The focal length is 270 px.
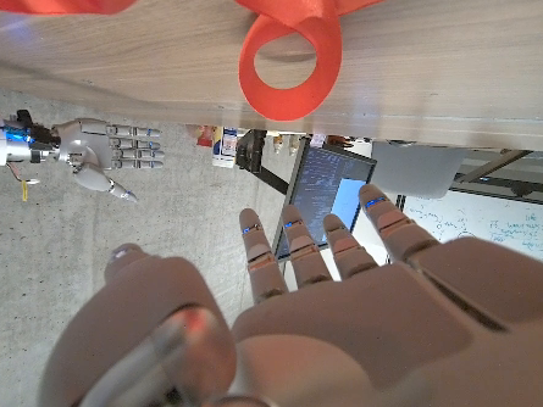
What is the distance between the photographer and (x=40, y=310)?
0.861m

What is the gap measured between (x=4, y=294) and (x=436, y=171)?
2.042 meters

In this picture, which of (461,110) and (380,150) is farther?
(380,150)

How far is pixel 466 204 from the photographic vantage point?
1843 millimetres

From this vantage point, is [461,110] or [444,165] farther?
[444,165]

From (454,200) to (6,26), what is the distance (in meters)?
2.172

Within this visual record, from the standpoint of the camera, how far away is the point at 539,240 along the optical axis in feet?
5.552

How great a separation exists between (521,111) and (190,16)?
1.127ft

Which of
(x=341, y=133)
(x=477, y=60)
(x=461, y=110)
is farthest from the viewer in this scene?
(x=341, y=133)

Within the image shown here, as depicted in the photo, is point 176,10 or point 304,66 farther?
point 304,66

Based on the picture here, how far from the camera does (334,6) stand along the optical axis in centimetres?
15.4

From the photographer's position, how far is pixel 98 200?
98.0 centimetres

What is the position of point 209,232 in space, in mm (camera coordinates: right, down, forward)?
(-380, 160, 1589)

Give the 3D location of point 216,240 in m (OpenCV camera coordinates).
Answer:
(-0.350, 0.216, 1.661)

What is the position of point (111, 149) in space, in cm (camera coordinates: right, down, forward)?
(-32.7, -10.1, 52.6)

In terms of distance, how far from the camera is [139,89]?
468mm

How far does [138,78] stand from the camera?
1.268 ft

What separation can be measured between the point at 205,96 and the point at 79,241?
841 millimetres

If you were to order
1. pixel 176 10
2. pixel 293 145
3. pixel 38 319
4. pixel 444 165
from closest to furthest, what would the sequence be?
pixel 176 10 → pixel 38 319 → pixel 444 165 → pixel 293 145

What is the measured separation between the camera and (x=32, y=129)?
412mm

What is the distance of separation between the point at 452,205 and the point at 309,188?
1.457 metres

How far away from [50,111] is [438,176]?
187.8 cm

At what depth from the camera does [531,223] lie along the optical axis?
170.6 centimetres
